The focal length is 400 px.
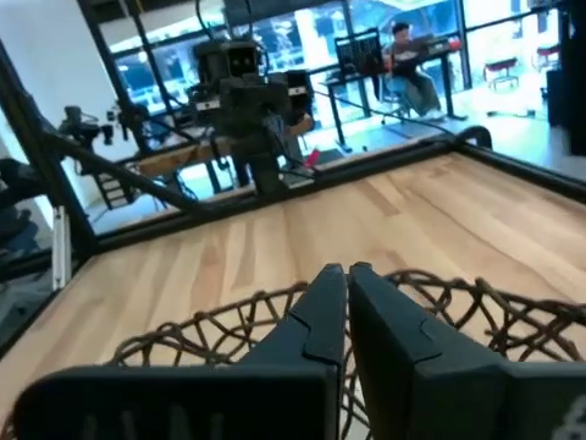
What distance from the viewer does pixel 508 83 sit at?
421.3 centimetres

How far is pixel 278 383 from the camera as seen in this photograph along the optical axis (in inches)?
1.35

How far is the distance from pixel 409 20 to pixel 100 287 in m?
4.25

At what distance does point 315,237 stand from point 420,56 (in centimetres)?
415.0

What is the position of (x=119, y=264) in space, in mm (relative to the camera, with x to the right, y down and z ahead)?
(-289, 75, 678)

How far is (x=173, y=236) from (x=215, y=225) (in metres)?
0.08

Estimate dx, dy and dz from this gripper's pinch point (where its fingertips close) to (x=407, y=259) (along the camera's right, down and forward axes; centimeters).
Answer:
(11.7, 2.8, 34.9)

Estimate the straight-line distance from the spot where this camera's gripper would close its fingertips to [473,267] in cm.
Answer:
34.6

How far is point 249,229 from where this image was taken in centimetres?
66.9

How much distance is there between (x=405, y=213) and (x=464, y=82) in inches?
169.12

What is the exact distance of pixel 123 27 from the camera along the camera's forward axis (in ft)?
8.76

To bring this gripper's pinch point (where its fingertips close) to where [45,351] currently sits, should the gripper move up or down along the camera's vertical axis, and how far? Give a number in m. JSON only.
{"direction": "down", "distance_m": 0.135}

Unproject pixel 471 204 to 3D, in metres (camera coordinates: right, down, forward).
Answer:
(0.251, -0.021, 0.541)

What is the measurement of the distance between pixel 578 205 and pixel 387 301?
511 millimetres

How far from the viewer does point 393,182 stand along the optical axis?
699mm

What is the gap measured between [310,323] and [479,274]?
0.37 m

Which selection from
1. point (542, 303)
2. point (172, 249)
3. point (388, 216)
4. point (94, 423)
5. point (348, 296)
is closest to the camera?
point (94, 423)

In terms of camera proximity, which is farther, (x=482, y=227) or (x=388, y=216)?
(x=388, y=216)

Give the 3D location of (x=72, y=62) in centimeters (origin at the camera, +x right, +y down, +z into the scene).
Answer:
(-186.4, -133.2, 345.8)

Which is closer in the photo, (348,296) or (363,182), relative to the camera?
(348,296)

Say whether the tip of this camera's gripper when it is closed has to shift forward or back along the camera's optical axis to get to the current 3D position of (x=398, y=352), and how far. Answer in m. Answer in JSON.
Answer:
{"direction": "back", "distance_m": 0.047}

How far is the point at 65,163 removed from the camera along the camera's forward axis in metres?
0.77

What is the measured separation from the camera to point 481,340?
1.017 ft

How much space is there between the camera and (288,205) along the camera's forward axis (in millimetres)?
730

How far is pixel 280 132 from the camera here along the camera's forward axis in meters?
0.72

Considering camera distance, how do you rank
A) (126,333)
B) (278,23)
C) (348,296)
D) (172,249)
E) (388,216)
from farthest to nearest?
1. (278,23)
2. (172,249)
3. (388,216)
4. (126,333)
5. (348,296)
